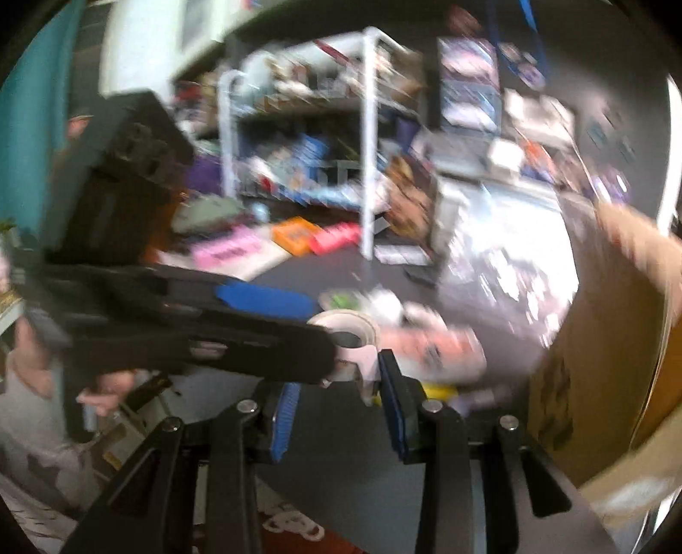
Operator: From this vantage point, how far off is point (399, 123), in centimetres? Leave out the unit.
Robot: 41.5
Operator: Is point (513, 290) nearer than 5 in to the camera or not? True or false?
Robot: False
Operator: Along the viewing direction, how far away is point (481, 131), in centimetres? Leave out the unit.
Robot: 31.6
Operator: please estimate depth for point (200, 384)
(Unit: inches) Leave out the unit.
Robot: 7.8
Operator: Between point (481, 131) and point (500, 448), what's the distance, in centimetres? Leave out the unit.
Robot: 41.5
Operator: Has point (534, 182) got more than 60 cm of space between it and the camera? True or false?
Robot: False
